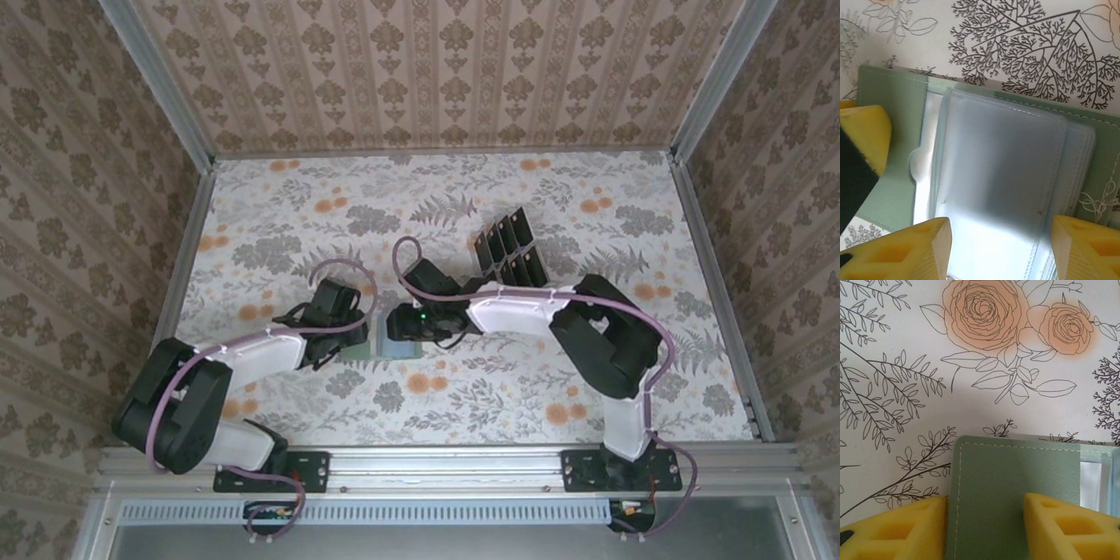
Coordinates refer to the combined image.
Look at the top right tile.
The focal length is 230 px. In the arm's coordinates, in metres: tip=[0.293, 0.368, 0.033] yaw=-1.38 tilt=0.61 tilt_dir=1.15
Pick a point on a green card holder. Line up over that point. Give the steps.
Green card holder: pixel (1110, 140)
Going straight down, the gripper lands at: (1015, 213)
Gap right in the picture ≈ 0.038 m
Gap up in the picture ≈ 0.035 m
Picture right, in the arm's axes = (cos(yaw), sin(yaw)) = (cos(-1.38), sin(-1.38)) = (0.190, -0.982)
Picture up, in the arm's axes = (-sin(yaw), cos(yaw)) = (0.982, 0.190)
Move = gap right × picture right + gap up × picture up = 0.038 × (0.190, -0.982) + 0.035 × (0.982, 0.190) = (0.042, -0.031) m
Goal = tip + move = (0.293, 0.368) + (0.042, -0.031) = (0.335, 0.337) m
Length of the move = √(0.042² + (-0.031)²) = 0.052 m
Lined up before moving (within 0.02 m)? 0.052 ≥ 0.02, so no
